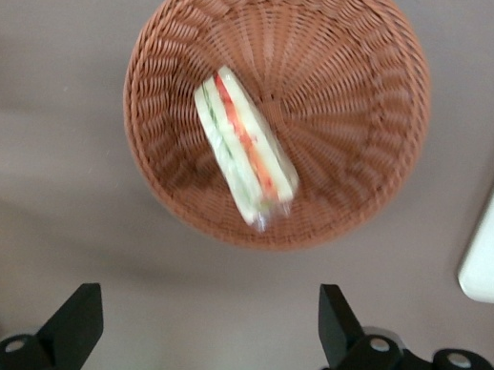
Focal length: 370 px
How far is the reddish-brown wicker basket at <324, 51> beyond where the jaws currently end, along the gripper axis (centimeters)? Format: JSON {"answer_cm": 23.5}
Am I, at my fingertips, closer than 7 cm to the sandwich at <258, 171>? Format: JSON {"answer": false}
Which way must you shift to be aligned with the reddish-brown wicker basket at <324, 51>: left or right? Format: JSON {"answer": "right"}
